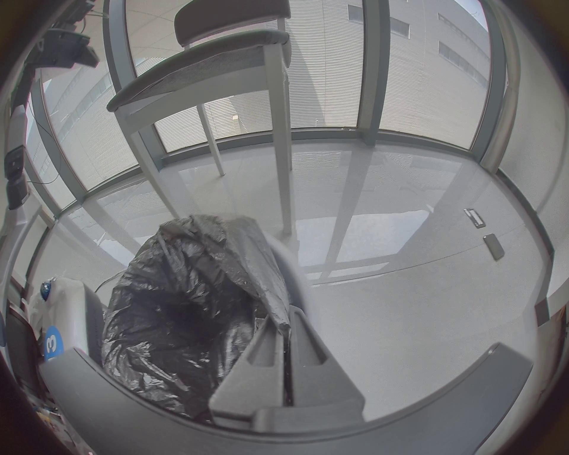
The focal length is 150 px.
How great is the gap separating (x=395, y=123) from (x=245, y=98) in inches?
42.37

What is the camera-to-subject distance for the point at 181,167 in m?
0.86

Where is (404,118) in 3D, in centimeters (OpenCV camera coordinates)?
(90.0, -82.1, 80.8)

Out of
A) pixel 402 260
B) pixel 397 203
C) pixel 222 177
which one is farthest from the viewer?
pixel 222 177

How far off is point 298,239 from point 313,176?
0.34 meters

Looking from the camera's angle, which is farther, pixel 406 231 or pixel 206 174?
pixel 206 174

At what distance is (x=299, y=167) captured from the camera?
0.69 metres

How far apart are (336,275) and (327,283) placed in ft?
0.10

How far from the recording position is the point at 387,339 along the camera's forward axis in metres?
0.24

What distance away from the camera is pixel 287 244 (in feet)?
1.42

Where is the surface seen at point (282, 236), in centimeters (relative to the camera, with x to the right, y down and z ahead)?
(-0.6, 2.7, 44.8)

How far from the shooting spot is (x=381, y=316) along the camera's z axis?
0.915 ft

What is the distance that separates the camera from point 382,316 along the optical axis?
0.28m

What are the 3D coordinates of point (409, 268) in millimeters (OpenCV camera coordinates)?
(340, 112, 339)

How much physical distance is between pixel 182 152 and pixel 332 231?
109.1 cm

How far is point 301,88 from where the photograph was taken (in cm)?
72.9

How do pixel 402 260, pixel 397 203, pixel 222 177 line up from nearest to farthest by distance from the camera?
pixel 402 260
pixel 397 203
pixel 222 177

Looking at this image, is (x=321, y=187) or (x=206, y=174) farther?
(x=206, y=174)

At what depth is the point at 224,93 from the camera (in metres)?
0.19

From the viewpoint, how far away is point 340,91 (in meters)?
0.73

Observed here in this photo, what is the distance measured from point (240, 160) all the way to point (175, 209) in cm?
52.3

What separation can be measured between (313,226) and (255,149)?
0.69 meters
